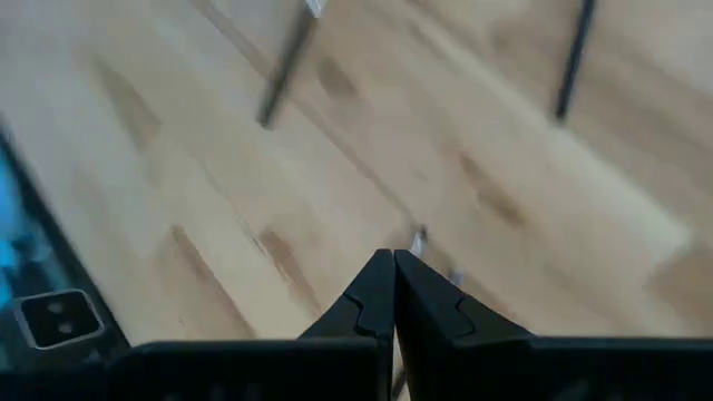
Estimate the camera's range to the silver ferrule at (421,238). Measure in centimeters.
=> 20.9
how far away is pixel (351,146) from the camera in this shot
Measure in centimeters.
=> 22.8
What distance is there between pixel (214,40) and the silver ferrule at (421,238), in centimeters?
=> 21.4
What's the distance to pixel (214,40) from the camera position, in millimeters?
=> 271
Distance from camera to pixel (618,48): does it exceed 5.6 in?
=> Yes.
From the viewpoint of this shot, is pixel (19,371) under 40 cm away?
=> Yes.
